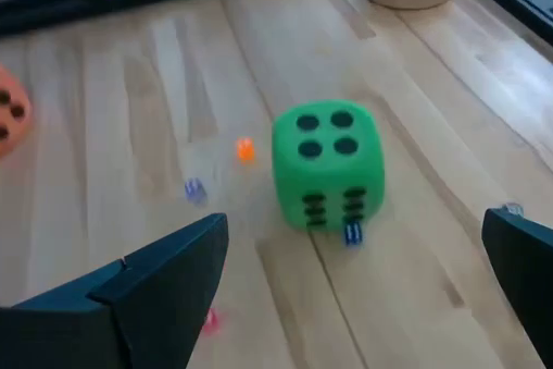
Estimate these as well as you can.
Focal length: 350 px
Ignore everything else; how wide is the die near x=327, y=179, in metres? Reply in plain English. The die near x=327, y=179 is roughly 0.08 metres across.
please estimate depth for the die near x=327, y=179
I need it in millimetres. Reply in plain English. The depth of the die near x=327, y=179 is 237 millimetres.
